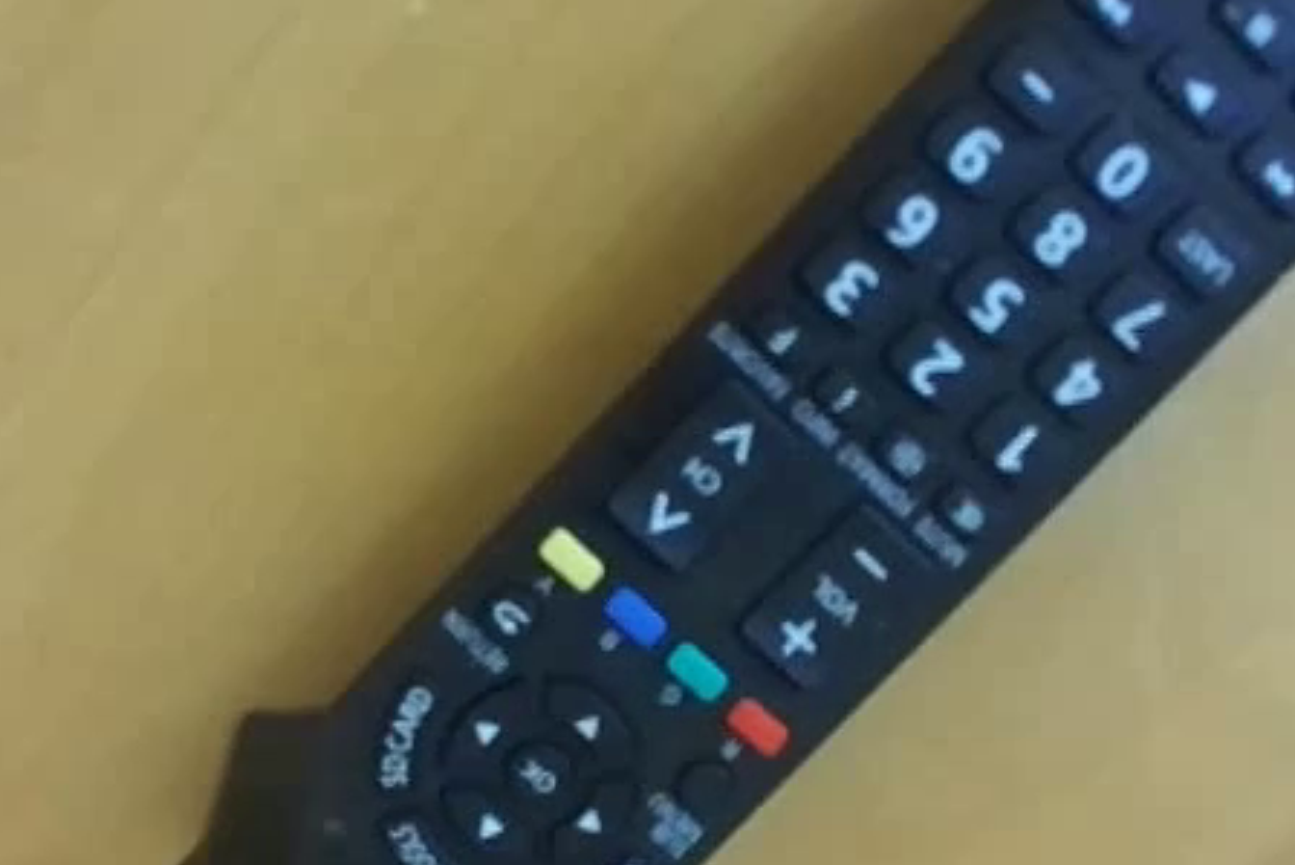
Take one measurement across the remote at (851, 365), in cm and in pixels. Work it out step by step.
Real span ~ 4.9 cm
Edges: (744, 265), (1031, 534)
Apparent span = sqrt((1031 - 744)**2 + (534 - 265)**2) = 393 px
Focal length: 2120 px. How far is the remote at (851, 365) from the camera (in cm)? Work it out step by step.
Depth = focal length * real span / apparent span = 2120 * 4.9 / 393 = 26.4 cm
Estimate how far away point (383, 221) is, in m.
0.278
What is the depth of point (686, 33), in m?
0.272
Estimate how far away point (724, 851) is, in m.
0.303
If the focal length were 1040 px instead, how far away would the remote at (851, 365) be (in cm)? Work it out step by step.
Depth = focal length * real span / apparent span = 1040 * 4.9 / 393 = 13.0 cm
